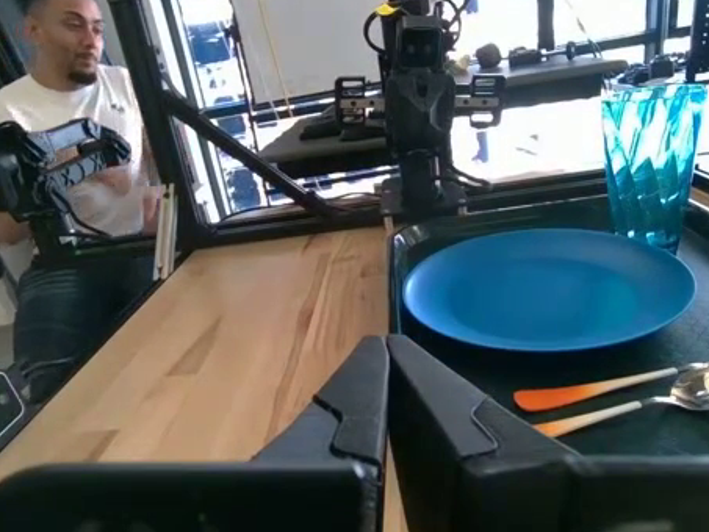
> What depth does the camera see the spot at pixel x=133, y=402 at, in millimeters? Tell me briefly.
Depth: 426 mm.
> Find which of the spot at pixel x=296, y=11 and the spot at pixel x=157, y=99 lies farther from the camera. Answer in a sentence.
The spot at pixel x=296, y=11, it's more distant.
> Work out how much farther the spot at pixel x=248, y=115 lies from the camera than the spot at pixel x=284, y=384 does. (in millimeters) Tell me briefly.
Something like 2955 mm.
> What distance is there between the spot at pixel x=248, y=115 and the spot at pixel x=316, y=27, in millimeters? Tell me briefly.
Around 712 mm, point to point.
